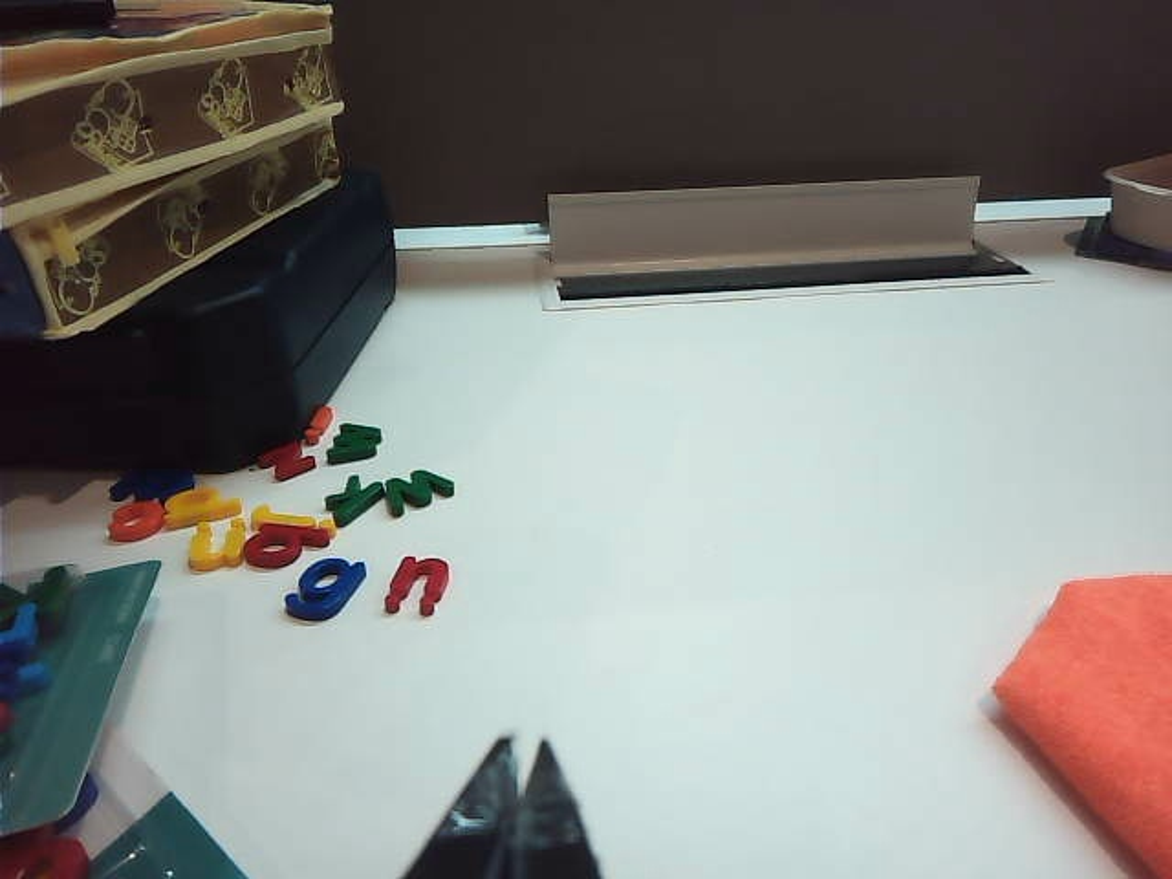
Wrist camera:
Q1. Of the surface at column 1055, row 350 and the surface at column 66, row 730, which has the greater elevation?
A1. The surface at column 66, row 730.

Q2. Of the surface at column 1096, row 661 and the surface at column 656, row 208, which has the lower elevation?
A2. The surface at column 1096, row 661.

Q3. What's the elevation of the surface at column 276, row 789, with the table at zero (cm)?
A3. 0.0 cm.

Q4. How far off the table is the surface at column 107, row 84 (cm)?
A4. 17.9 cm.

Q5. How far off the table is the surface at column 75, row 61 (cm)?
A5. 19.0 cm.

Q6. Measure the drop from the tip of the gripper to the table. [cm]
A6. 14.7 cm.

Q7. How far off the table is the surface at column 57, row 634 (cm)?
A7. 2.7 cm.

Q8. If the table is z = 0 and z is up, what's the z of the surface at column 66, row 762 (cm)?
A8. 3.2 cm.

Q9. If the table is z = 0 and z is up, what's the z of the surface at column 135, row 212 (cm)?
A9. 12.3 cm.

